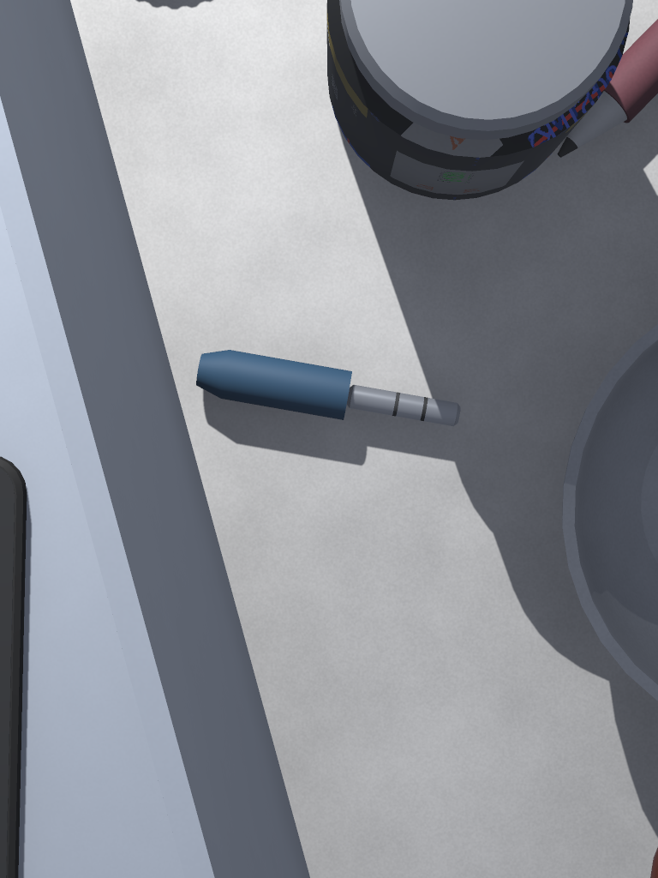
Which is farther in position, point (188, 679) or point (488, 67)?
point (488, 67)

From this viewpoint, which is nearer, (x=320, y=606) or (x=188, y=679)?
(x=188, y=679)

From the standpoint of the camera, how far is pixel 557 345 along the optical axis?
42.9cm

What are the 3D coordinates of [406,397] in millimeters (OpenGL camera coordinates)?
(21, 11, -421)

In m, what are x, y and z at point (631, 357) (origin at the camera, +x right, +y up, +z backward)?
(0.074, 0.020, -0.389)

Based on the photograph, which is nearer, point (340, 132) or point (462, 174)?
point (462, 174)

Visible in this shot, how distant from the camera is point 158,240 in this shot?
42.9 centimetres

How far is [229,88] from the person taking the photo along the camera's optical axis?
428 mm

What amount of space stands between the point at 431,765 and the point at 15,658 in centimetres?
11.5

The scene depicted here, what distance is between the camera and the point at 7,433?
427 millimetres

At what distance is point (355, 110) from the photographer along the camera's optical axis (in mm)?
368

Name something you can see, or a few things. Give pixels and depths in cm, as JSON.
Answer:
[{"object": "plug", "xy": [309, 388], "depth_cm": 41.6}]

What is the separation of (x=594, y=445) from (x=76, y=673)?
0.494 ft

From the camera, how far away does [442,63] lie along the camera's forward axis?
332 mm

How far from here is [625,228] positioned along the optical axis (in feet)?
1.407

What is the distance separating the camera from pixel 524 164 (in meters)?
0.381

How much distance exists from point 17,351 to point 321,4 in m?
0.124

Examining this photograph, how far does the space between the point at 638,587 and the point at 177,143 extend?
6.73 inches
